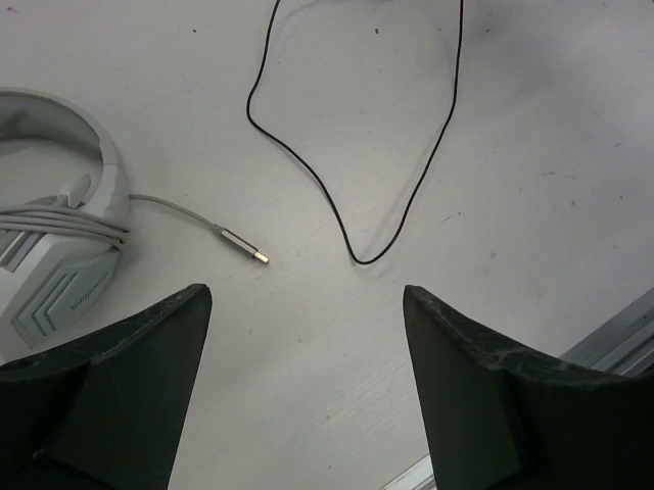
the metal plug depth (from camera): 0.339 m
